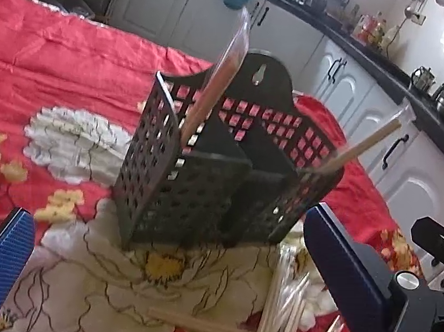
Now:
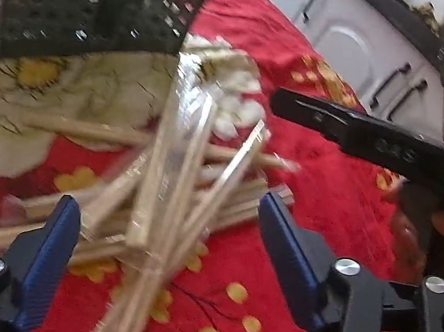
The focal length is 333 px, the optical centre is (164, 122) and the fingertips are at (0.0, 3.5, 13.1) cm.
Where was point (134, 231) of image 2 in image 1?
out of view
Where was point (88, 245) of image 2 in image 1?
out of view
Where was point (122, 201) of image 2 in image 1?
out of view
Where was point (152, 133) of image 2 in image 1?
[253, 330]
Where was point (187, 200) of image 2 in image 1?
out of view
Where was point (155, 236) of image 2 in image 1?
out of view
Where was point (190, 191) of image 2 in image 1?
out of view
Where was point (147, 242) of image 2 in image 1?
out of view
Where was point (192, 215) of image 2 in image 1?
out of view
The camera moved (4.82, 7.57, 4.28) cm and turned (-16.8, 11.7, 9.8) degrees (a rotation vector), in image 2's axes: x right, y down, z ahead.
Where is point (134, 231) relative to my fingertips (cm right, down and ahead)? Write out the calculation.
Same point in image 1: out of view, so can't triangulate
Depth ≈ 15.4 cm
Right of the camera ≈ -1.5 cm
Down from the camera ≈ 5.2 cm
Offset = (right, down, depth) − fingertips = (-1.5, 5.2, 15.4) − (0.0, 3.5, 13.1) = (-1.5, 1.7, 2.3) cm
Would the fingertips close on that exact spot? no
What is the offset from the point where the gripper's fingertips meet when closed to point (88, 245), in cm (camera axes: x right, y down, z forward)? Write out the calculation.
Same point in image 1: out of view, so can't triangulate
Depth ≈ 15.2 cm
Right of the camera ≈ -3.7 cm
Down from the camera ≈ 6.0 cm
Offset = (right, down, depth) − fingertips = (-3.7, 6.0, 15.2) − (0.0, 3.5, 13.1) = (-3.7, 2.5, 2.1) cm
Would the fingertips close on that exact spot? no
